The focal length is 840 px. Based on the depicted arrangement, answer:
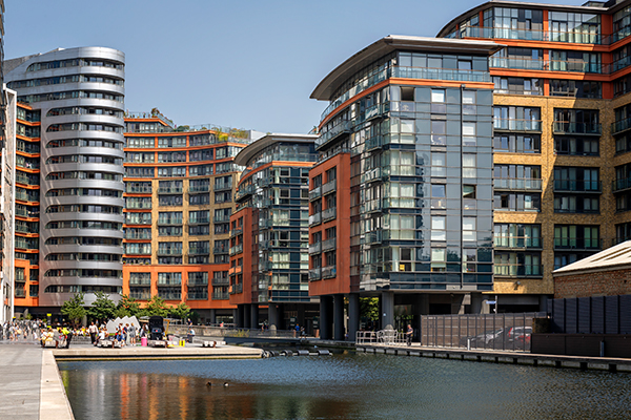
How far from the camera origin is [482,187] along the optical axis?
254 feet

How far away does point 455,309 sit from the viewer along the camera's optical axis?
79.6 m

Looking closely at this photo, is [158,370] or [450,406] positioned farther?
[158,370]

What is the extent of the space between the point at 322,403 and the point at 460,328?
126 feet

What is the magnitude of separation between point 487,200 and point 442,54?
14.3 metres

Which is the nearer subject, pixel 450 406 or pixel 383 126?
pixel 450 406

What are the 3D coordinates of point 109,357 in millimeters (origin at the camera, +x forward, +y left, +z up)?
(52156, 12781, -9185)

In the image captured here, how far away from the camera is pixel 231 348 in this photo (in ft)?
196

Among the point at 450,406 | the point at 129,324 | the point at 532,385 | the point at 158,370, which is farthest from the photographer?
the point at 129,324

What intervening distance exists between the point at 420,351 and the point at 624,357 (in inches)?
738

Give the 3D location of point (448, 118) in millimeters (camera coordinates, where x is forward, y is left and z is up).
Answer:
(77125, -12229, 8459)

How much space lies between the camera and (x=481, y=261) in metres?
76.6

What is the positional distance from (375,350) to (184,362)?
19972 millimetres

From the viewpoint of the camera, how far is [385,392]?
1232 inches

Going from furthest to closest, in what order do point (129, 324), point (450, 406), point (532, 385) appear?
point (129, 324) > point (532, 385) > point (450, 406)

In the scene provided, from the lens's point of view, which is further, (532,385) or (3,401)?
(532,385)

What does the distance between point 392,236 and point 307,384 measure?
1635 inches

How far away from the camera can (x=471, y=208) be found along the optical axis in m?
77.1

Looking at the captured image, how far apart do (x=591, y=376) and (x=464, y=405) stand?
12393 millimetres

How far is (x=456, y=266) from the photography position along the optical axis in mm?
76000

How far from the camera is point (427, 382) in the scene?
35.3 metres

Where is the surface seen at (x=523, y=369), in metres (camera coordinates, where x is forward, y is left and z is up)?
(42.31, -10.47, -8.03)

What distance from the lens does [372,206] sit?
78312 mm
